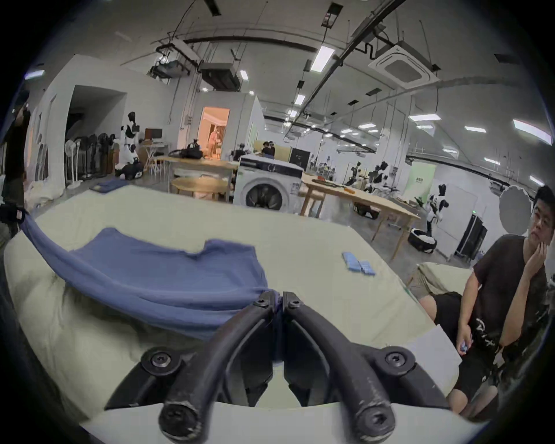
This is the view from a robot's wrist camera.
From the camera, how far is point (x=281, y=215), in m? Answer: That's 1.016 m.
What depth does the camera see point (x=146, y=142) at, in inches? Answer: Somewhere near 136.2 in.
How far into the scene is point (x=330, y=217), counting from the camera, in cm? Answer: The camera is 337.3 cm from point (x=330, y=217).
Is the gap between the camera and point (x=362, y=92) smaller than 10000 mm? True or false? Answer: True.
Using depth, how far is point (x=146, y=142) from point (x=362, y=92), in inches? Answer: Estimated: 362.2 in.
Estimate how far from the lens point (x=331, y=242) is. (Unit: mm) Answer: I'd estimate 817 mm.
